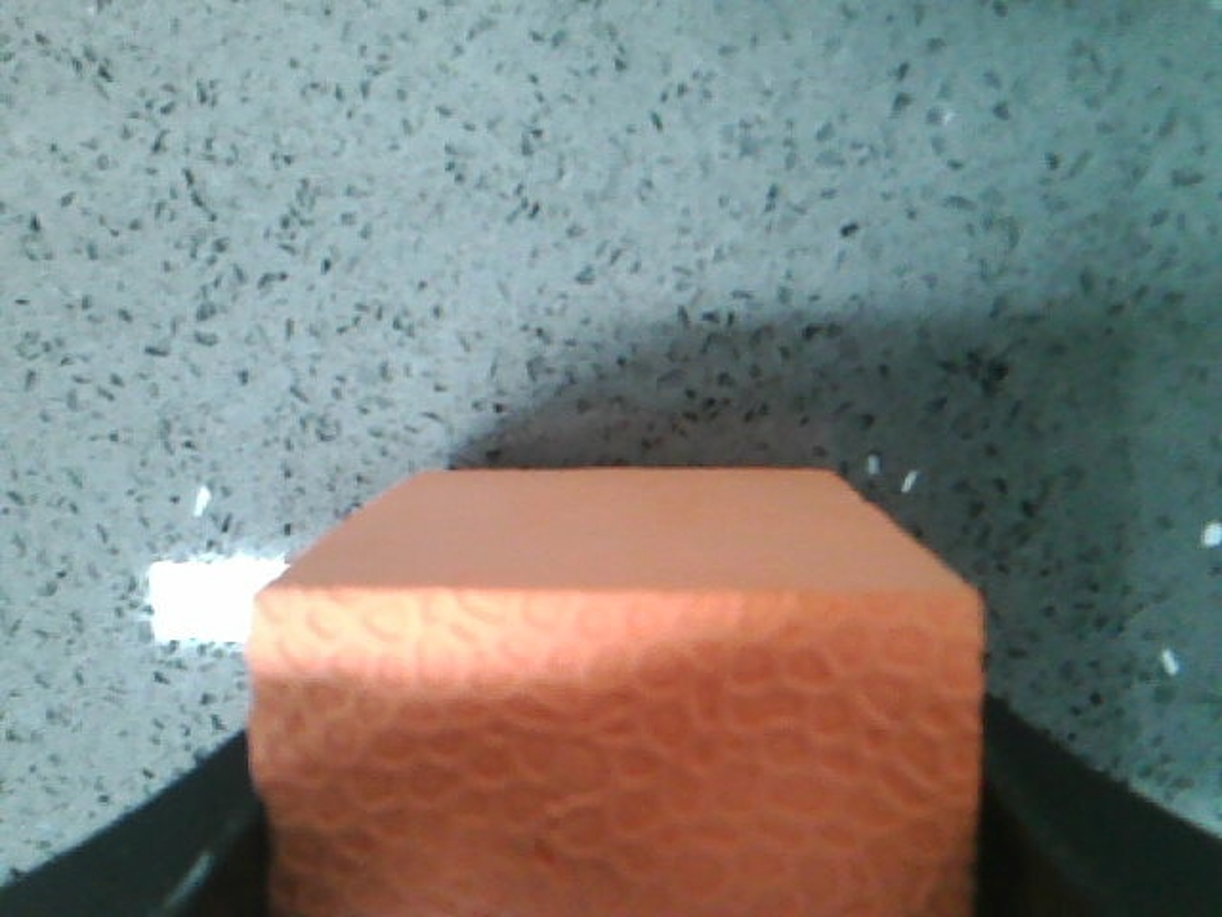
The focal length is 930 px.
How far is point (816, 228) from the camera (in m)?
0.131
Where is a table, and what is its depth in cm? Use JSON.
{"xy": [478, 230], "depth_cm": 13.5}
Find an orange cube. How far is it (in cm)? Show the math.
Position in the image: (621, 698)
Endpoints: (252, 692), (984, 692)
Size in the image = 984 - 252 = 732 px
Real size: about 5.8 cm
Distance = focal length * real size / size in the image = 930 * 5.8 / 732 = 7.4 cm
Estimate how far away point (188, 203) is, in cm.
13.8
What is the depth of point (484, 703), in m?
0.074
